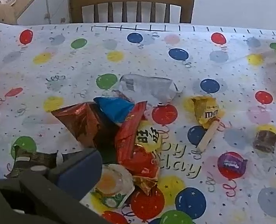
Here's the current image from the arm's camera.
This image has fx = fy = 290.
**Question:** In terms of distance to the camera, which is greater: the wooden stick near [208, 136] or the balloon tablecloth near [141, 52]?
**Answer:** the balloon tablecloth

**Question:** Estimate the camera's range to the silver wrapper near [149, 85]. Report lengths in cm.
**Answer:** 51.3 cm from the camera.

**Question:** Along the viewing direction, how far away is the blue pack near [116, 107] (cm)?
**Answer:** Somewhere near 43.7 cm.

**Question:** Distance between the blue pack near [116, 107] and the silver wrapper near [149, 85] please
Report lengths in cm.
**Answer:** About 10.0 cm.

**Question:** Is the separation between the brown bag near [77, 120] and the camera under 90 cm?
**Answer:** Yes.

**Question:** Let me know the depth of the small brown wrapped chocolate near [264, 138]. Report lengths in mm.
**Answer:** Maybe 411 mm.

